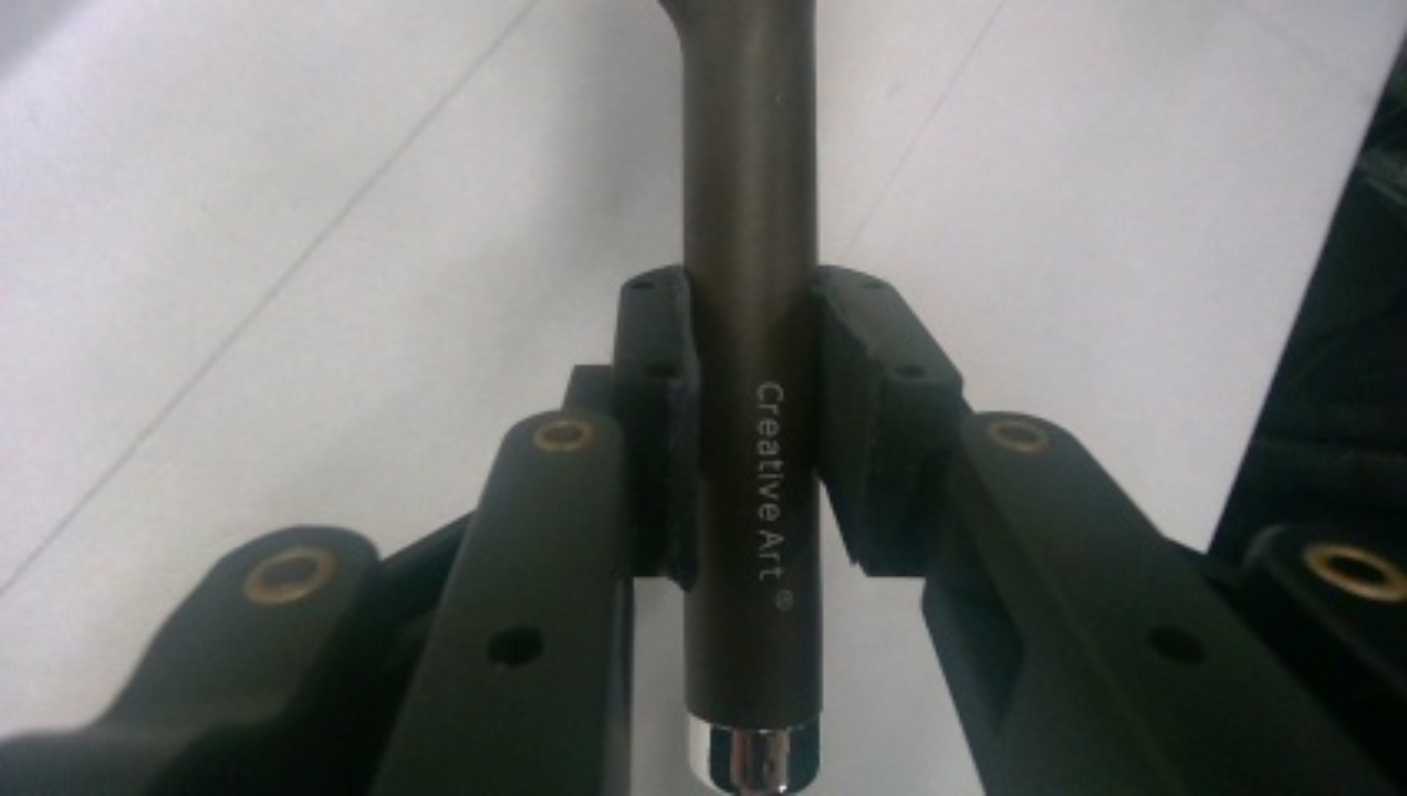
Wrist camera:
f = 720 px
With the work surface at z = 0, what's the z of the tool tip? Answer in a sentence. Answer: The fingertips are 45 mm off the work surface.
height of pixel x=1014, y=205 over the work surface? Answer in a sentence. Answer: Measured up from the work surface, pixel x=1014, y=205 is at 0 mm.
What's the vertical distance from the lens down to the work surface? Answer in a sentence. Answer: The lens's height over the work surface is 147 mm.
